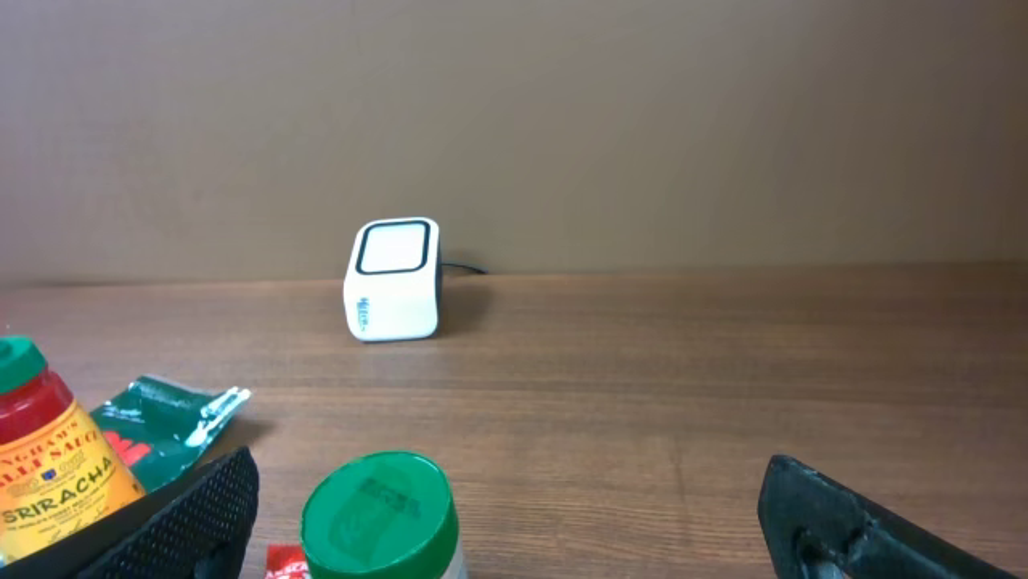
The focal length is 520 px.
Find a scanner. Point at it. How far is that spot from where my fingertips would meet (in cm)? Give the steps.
Where the fingertips would meet: pixel (507, 480), depth: about 9.5 cm
Scanner: pixel (395, 282), depth: about 49.8 cm
Forward = object depth - fingertip depth = 49.8 - 9.5 = 40.3 cm
Right of the fingertips: about -10.8 cm
Down from the fingertips: about -4.1 cm
Straight-line distance = sqrt(forward^2 + right^2 + down^2) = sqrt(40.3^2 + (-10.8)^2 + (-4.1)^2) = 41.9 cm
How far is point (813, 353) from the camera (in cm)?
44.5
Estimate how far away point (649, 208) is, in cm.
59.3
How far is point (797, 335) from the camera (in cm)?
47.1
